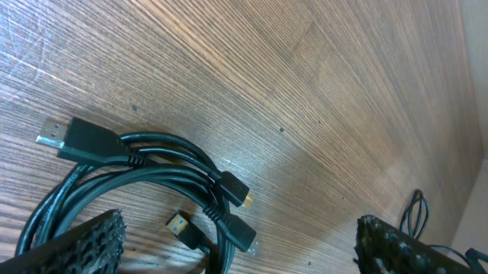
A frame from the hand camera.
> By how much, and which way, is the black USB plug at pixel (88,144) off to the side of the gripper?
Left 0.076 m
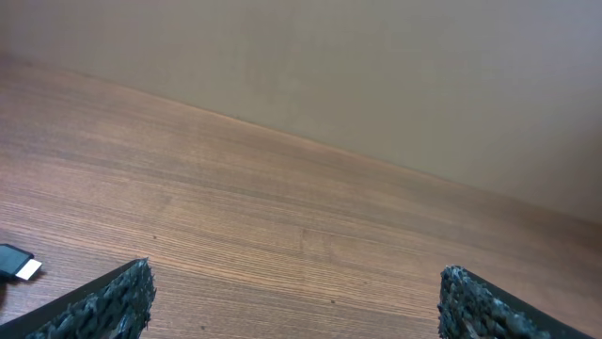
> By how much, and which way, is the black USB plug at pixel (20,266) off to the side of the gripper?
Left 0.215 m
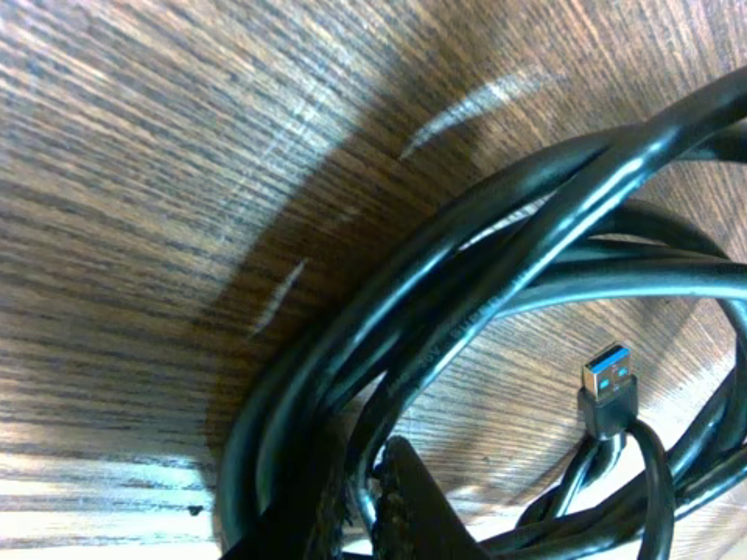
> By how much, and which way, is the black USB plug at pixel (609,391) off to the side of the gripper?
Right 0.069 m
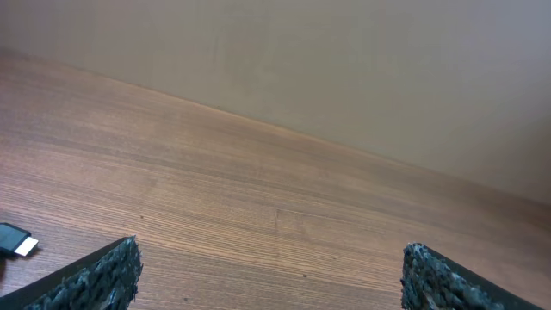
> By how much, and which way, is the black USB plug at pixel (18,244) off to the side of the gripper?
Left 0.216 m
